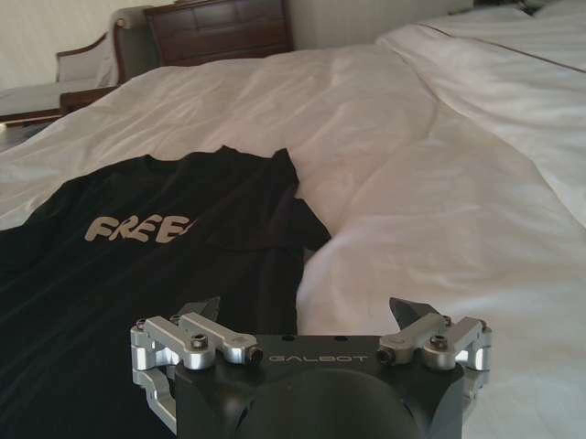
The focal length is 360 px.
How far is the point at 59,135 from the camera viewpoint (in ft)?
3.06

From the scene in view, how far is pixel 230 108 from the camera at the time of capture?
0.95 m

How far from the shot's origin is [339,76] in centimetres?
104.4

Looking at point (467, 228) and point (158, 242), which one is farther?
point (158, 242)

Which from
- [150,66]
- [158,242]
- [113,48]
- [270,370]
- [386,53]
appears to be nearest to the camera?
[270,370]

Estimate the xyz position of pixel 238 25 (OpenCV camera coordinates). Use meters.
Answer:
(-0.398, -1.566, 2.819)

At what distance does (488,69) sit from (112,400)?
829 mm

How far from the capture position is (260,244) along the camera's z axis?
0.45 meters

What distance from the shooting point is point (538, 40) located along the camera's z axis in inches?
28.70

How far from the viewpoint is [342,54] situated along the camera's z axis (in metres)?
1.34

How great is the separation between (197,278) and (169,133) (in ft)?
1.65

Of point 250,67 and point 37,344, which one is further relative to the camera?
point 250,67

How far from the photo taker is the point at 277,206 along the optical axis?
0.51 metres

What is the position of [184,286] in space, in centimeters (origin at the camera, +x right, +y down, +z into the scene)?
(-11.7, 7.2, 40.2)

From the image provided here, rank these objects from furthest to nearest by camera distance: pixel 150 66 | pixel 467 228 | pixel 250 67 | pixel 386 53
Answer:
pixel 150 66, pixel 250 67, pixel 386 53, pixel 467 228

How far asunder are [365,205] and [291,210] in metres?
0.10

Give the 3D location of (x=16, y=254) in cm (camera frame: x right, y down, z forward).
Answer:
(-35.8, 4.2, 46.6)

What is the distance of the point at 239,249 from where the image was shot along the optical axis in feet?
1.46

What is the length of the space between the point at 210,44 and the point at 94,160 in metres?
2.49

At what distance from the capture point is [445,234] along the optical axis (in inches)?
16.08

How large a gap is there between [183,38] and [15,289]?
117.02 inches

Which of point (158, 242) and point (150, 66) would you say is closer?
point (158, 242)

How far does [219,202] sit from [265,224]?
0.332ft
